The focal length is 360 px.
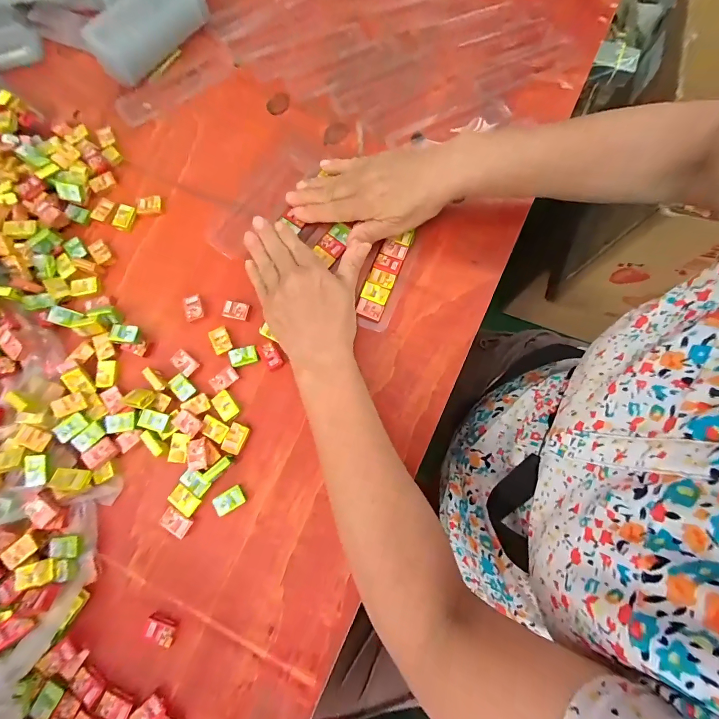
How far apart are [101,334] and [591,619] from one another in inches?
17.03

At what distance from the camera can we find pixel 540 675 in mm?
186

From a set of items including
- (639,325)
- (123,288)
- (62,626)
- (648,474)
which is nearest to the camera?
(648,474)

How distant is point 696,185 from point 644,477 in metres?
0.25

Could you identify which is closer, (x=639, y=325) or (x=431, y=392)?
(x=639, y=325)

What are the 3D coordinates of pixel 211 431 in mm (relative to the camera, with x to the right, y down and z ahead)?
(-134, 66, 327)

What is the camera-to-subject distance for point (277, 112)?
0.41 meters

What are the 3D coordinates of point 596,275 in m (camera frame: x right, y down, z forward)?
(0.386, -0.137, 0.587)

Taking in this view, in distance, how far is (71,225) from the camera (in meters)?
0.38

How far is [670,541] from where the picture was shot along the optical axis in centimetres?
17.3

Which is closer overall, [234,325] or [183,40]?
[234,325]

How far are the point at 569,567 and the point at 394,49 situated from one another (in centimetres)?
53.2

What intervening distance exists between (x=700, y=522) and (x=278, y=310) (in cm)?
29.5

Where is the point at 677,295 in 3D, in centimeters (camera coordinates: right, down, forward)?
(21.4, -4.3, 24.3)

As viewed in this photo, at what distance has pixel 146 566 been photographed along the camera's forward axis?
0.31 m

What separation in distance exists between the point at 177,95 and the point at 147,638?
549 millimetres

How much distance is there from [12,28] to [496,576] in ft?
2.64

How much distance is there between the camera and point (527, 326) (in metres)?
1.04

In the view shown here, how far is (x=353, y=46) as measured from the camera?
0.42 meters

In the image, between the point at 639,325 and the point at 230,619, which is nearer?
the point at 639,325

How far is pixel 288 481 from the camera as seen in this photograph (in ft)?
1.06

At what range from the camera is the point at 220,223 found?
15.02 inches

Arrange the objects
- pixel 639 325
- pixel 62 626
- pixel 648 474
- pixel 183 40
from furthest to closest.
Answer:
pixel 183 40
pixel 62 626
pixel 639 325
pixel 648 474
